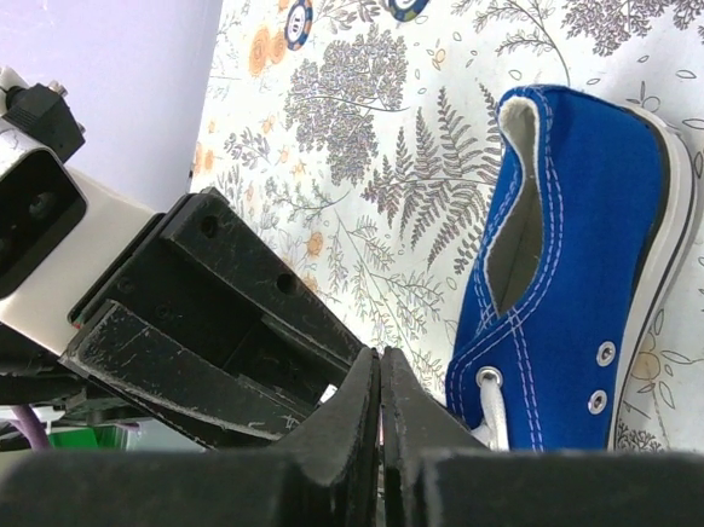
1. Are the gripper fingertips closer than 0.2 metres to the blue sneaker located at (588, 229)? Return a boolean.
True
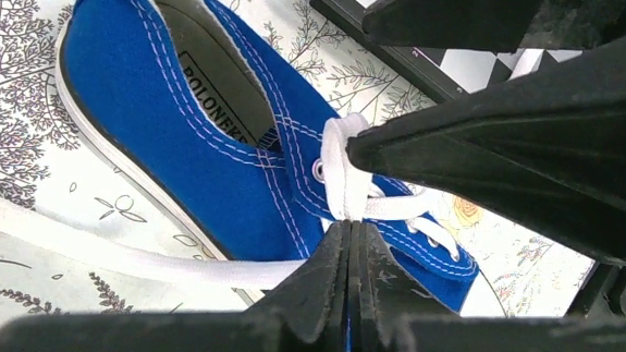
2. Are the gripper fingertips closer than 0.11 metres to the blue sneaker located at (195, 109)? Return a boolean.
True
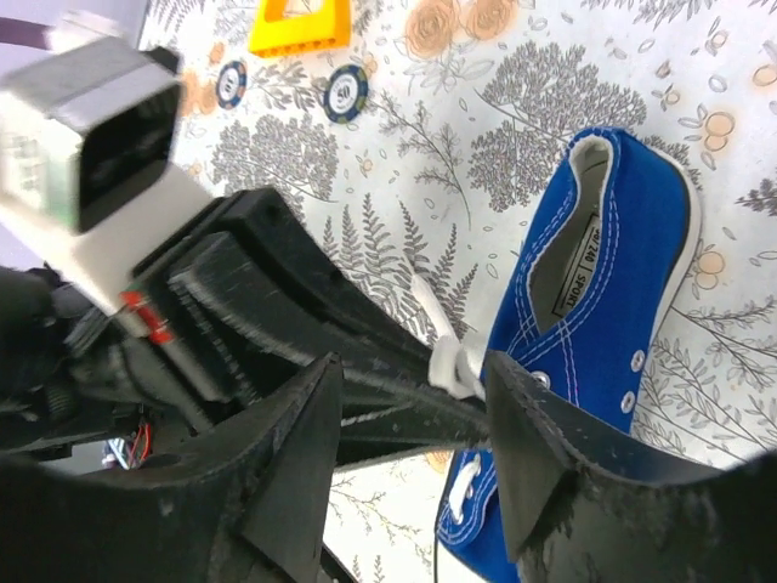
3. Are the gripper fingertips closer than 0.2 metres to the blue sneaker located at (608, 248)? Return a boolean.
True
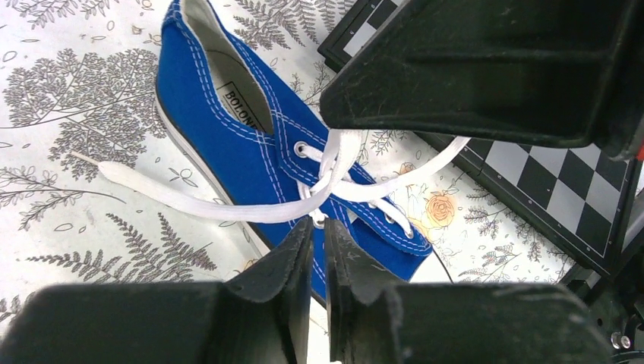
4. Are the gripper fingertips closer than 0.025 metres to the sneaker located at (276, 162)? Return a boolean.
False
